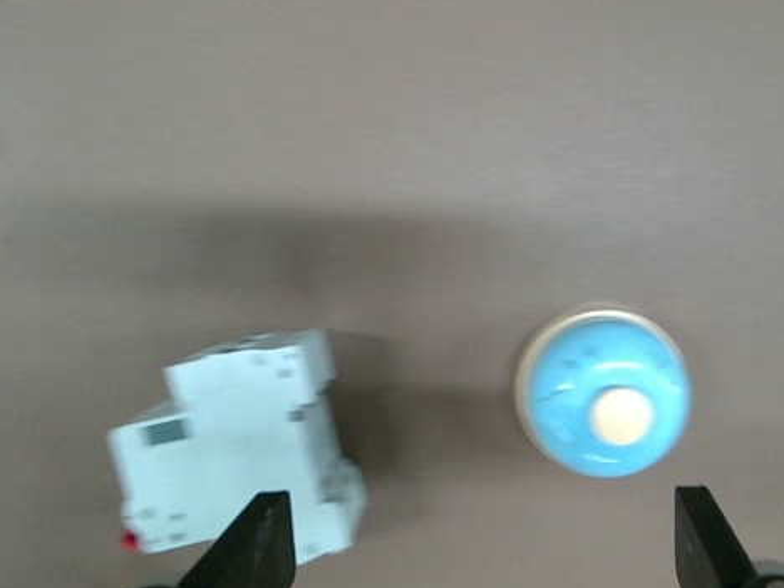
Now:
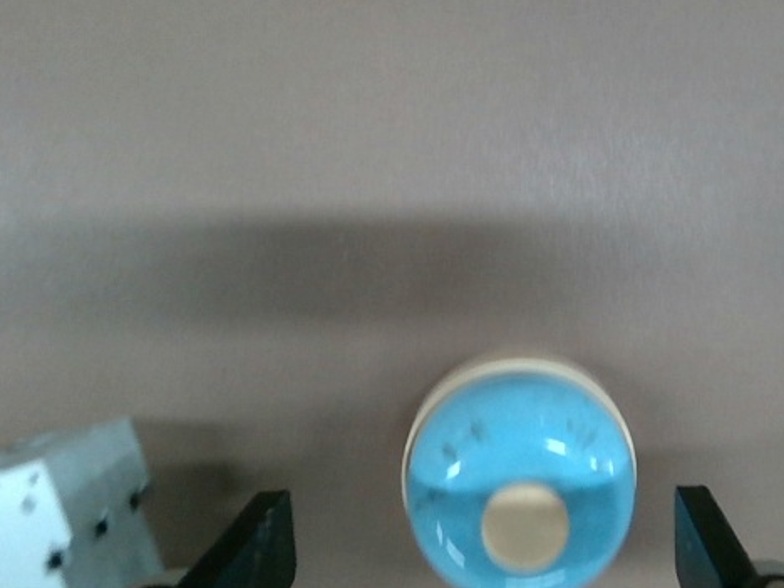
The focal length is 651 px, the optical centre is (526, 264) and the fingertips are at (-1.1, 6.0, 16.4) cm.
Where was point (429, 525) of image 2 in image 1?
[548, 413]
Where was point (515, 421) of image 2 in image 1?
[614, 348]
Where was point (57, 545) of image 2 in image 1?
[297, 406]
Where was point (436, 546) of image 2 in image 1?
[550, 428]
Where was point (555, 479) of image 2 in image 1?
[642, 387]
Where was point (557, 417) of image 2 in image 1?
[642, 349]
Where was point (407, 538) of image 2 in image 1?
[514, 431]
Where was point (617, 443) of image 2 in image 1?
[681, 370]
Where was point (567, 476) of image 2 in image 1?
[649, 386]
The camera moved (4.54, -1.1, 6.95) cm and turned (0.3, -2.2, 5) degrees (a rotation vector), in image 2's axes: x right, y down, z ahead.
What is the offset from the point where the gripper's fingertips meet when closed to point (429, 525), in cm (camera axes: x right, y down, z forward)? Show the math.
Same point in image 1: (548, 413)
Lens distortion: small
Corrected for the turn = (548, 413) rotated by (-0.3, 2.2, -5) degrees = (586, 413)
Shift in x = 586 - 429 = 157 px
Pixels from centre = 586 - 526 = 60 px
Depth = (focal length * move right - pixels from centre * move ahead) / shift = (651 * 4.54 - 60 * 6.95) / 157 = (2955.54 - 417) / 157 = 2538.54 / 157 = 16.2 cm
Right of the camera = (x - centre x) * depth / focal length = (429 - 526) * 16.2 / 651 = -2.4 cm
Down from the camera = (y - centre y) * depth / focal length = (525 - 264) * 16.2 / 651 = 6.5 cm
From the fingertips = (right, down, depth) - fingertips = (-2.4, 6.5, 16.2) - (-1.1, 6.0, 16.4) = (-1.3, 0.5, -0.2) cm
Is that point where the fingertips would close? yes
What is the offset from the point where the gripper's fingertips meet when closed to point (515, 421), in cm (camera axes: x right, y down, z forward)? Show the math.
Same point in image 1: (614, 348)
Lens distortion: small
Corrected for the turn = (614, 348) rotated by (-0.3, 2.2, -5) degrees = (647, 343)
Shift in x = 647 - 515 = 132 px
Pixels from centre = 647 - 526 = 121 px
Depth = (focal length * move right - pixels from centre * move ahead) / shift = (651 * 4.54 - 121 * 6.95) / 132 = (2955.54 - 840.95) / 132 = 2114.59 / 132 = 16.0 cm
Right of the camera = (x - centre x) * depth / focal length = (515 - 526) * 16.0 / 651 = -0.3 cm
Down from the camera = (y - centre y) * depth / focal length = (421 - 264) * 16.0 / 651 = 3.9 cm
From the fingertips = (right, down, depth) - fingertips = (-0.3, 3.9, 16.0) - (-1.1, 6.0, 16.4) = (0.8, -2.1, -0.4) cm
Is that point where the fingertips would close? no
